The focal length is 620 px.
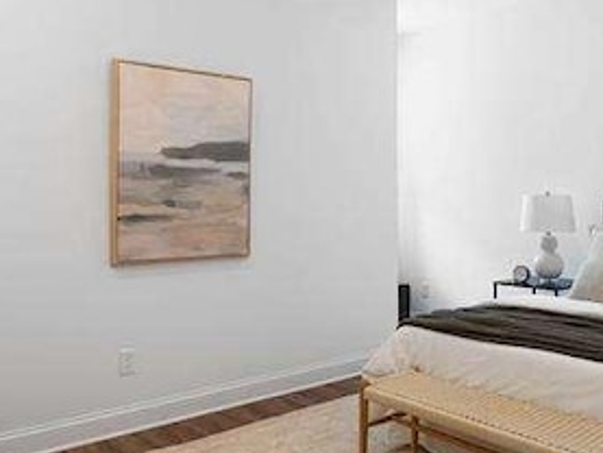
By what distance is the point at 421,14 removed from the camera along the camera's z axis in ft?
16.8

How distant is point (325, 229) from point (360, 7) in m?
1.55

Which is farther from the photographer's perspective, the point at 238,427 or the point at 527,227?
the point at 527,227

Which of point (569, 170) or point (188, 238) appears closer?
point (188, 238)

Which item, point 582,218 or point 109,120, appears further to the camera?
point 582,218

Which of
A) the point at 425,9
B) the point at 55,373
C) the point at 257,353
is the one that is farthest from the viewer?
the point at 425,9

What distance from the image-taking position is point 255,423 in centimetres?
346

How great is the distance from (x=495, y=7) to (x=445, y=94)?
34.5 inches

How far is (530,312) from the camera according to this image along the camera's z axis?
3.02 m

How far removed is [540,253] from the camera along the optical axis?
168 inches

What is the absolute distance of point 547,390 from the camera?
2.26 meters

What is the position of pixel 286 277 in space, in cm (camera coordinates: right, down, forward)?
(-7, 32, 400)

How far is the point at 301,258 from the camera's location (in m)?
4.06

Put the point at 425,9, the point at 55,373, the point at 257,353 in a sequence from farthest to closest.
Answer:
the point at 425,9
the point at 257,353
the point at 55,373

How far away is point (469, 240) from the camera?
5.27 m

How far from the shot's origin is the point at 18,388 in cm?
316

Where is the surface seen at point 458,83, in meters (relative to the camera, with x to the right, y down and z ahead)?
(1.38, -1.24, 5.27)

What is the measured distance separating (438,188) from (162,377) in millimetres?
3053

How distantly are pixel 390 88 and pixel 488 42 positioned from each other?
3.79 ft

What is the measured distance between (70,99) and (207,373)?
166 cm

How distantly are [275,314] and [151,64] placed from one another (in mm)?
1637

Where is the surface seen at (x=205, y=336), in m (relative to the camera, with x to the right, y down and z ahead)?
(-0.53, 0.63, 3.70)

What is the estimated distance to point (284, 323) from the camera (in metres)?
4.00
